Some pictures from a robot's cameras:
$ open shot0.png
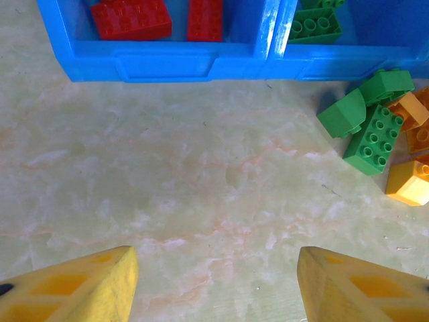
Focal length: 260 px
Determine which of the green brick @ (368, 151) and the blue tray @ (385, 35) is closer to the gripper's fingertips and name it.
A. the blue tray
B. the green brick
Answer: B.
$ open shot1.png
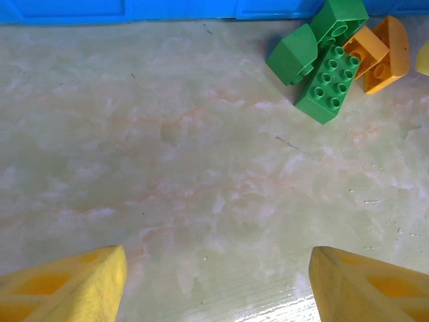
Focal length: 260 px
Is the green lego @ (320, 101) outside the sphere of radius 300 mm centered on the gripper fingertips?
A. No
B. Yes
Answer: A.
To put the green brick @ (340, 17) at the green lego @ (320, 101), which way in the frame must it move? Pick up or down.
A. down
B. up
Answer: A.
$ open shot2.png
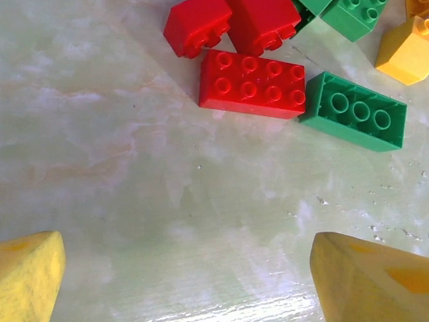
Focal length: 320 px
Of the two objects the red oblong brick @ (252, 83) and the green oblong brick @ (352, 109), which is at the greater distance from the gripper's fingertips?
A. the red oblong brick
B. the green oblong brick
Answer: B.
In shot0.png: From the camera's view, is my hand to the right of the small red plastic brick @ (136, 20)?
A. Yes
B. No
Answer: A.
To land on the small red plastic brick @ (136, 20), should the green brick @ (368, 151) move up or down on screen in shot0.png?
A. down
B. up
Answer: B.
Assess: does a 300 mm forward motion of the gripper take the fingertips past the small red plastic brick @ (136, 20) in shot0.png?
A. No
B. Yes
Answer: B.
